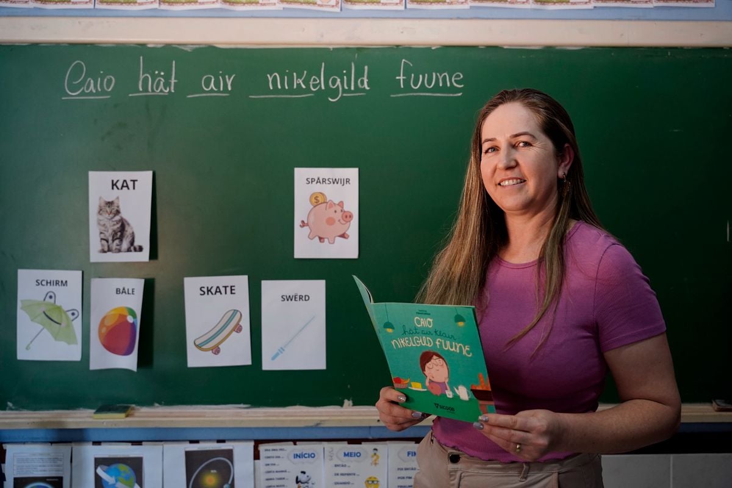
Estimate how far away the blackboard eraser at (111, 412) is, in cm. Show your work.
Edge pixels: (93, 412), (133, 410)
Actual span ≈ 12.8 cm
Span in the image = √((133 − 93)² + (412 − 410)²) = 40 px
Focal length ≈ 520 px
Depth = focal length × actual span / span in the image = 520 × 12.8 / 40 = 166.4 cm
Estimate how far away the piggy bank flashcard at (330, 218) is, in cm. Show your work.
Edge pixels: (326, 167), (326, 259)
Actual span ≈ 30.1 cm
Span in the image = 259 − 167 = 92 px
Depth = focal length × actual span / span in the image = 520 × 30.1 / 92 = 170.1 cm
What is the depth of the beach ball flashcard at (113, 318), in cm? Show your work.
Edge pixels: (117, 278), (115, 369)
Actual span ≈ 29.7 cm
Span in the image = √((117 − 115)² + (369 − 278)²) = 91 px
Depth = focal length × actual span / span in the image = 520 × 29.7 / 91 = 169.7 cm
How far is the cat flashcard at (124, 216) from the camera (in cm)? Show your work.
Edge pixels: (120, 171), (120, 262)
Actual span ≈ 29.8 cm
Span in the image = 262 − 171 = 91 px
Depth = focal length × actual span / span in the image = 520 × 29.8 / 91 = 170.3 cm
